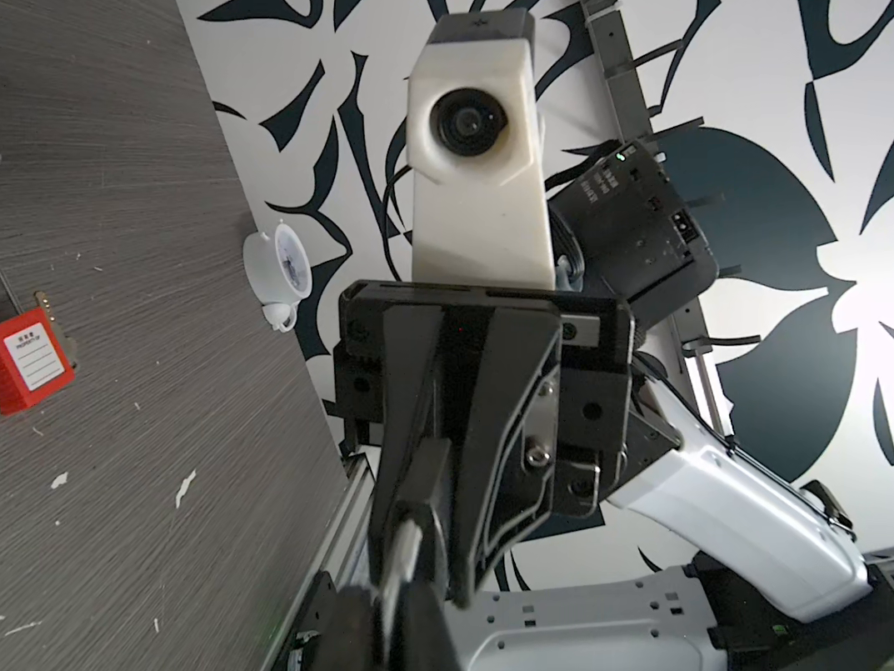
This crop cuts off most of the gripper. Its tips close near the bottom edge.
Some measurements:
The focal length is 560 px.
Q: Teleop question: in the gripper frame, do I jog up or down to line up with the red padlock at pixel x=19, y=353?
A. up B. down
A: B
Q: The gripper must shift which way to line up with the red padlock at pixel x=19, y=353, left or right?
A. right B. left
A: B
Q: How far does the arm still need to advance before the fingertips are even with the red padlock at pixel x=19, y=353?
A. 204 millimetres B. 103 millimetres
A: A
